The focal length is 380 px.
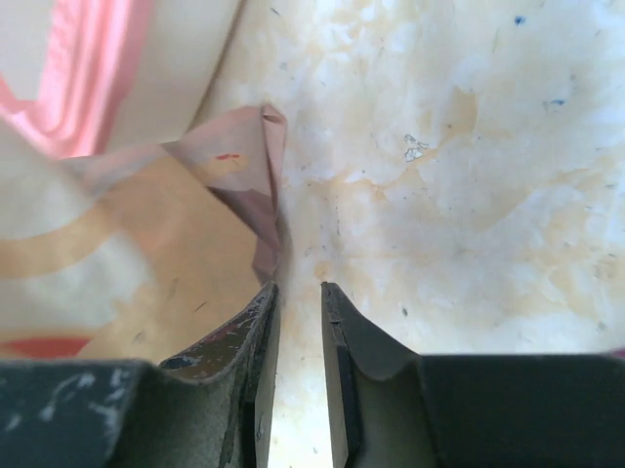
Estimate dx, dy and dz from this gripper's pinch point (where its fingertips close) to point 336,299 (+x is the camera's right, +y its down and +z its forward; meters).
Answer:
(0.011, -0.001, -0.029)

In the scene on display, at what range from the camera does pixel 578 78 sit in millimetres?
133

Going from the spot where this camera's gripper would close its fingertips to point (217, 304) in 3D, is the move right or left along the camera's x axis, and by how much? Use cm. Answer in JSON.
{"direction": "left", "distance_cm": 4.2}

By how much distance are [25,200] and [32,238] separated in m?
0.014

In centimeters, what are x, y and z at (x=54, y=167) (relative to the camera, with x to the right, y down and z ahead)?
(-9.8, -2.7, 14.3)

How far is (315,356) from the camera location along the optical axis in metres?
0.238

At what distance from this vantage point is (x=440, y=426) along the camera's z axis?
0.037 meters

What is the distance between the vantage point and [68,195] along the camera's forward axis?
144mm

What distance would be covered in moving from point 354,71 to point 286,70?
4.7 centimetres

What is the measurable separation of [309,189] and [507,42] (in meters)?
0.118

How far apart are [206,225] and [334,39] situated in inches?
4.53

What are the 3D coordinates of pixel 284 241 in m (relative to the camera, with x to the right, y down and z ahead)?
(-0.017, 0.003, 0.240)

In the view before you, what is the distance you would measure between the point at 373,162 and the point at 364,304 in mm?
76

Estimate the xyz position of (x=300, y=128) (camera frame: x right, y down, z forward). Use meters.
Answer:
(-0.007, -0.062, 0.218)

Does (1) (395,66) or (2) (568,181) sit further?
(1) (395,66)

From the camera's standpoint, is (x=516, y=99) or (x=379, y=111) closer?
(x=516, y=99)

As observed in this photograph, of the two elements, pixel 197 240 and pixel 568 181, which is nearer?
pixel 568 181

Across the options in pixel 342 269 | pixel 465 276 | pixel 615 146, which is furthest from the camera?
pixel 342 269

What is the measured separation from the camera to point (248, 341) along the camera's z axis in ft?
0.287

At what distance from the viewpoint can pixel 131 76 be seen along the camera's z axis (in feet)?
0.698

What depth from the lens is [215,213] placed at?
0.197m

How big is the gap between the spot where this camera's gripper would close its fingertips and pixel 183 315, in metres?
0.059

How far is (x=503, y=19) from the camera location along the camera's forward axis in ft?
0.475

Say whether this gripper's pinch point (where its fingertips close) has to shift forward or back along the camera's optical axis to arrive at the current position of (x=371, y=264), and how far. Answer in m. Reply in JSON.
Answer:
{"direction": "forward", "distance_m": 0.052}

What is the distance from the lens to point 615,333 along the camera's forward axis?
138 millimetres

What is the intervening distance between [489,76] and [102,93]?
190mm

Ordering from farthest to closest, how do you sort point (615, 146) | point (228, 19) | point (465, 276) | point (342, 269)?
point (228, 19), point (342, 269), point (465, 276), point (615, 146)
